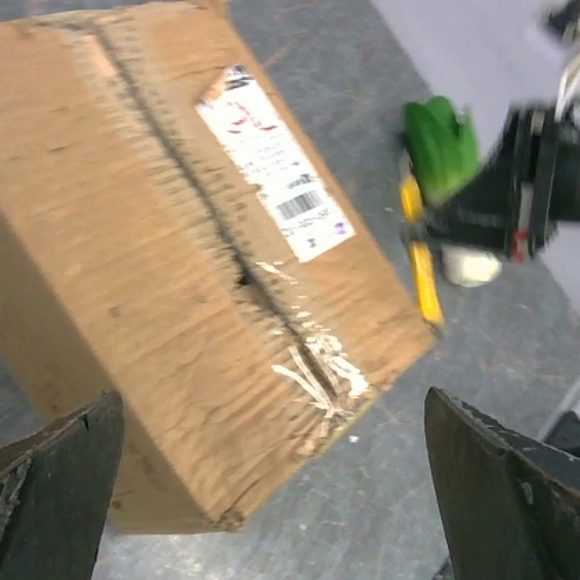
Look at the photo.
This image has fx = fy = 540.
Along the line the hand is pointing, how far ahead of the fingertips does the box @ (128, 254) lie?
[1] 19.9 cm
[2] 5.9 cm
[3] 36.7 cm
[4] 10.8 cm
4
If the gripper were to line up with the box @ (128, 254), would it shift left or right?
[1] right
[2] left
2
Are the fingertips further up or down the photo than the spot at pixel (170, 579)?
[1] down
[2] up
2
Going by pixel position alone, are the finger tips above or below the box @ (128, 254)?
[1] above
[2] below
2
